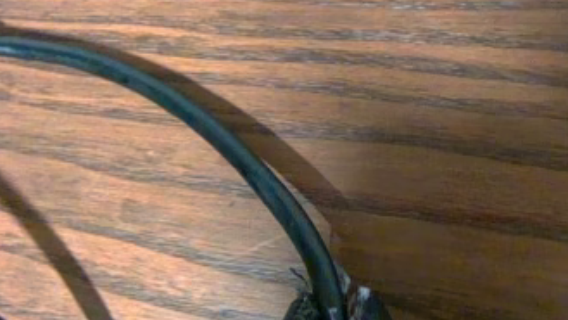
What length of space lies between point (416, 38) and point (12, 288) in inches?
3.91

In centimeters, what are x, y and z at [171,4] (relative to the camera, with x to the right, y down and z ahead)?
(-2.3, -3.2, 11.8)

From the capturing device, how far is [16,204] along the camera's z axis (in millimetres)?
126

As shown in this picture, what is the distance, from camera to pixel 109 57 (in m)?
0.12

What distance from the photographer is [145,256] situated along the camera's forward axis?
115 millimetres

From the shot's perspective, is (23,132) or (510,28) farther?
(23,132)

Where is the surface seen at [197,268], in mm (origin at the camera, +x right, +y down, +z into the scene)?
(-17, 21, 111)

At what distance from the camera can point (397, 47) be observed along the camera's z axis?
101 millimetres

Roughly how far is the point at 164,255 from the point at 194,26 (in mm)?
46

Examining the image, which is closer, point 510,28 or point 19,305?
point 510,28

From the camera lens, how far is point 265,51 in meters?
0.11

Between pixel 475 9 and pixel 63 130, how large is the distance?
88mm

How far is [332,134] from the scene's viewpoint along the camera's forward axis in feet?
0.34

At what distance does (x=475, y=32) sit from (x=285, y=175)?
4.3cm

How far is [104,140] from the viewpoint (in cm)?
12.0

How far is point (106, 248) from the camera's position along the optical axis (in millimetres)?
118

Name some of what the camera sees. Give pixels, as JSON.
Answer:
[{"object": "black cable", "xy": [244, 165]}]
